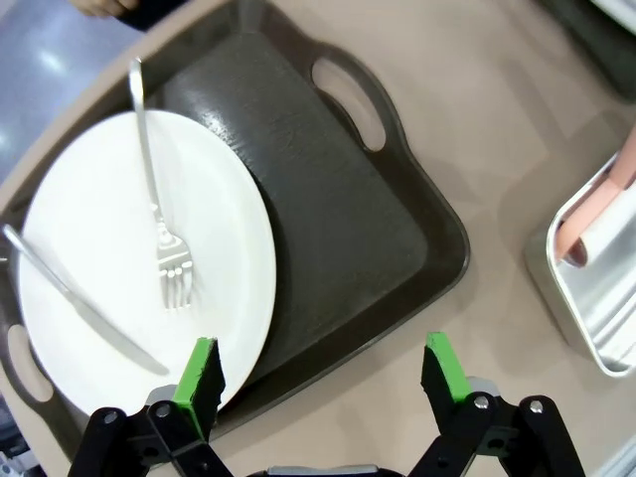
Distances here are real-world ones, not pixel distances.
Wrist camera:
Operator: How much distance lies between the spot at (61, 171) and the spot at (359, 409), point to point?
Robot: Approximately 32.9 cm.
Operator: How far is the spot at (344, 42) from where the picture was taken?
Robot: About 26.5 cm.
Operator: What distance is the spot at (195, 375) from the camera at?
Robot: The camera is 10.9 cm from the spot at (195, 375).
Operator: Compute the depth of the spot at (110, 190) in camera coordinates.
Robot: That's 26.9 cm.
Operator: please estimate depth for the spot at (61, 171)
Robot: 27.2 cm.
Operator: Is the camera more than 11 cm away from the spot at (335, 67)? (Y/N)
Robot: Y
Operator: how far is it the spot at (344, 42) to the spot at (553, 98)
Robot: roughly 18.3 cm
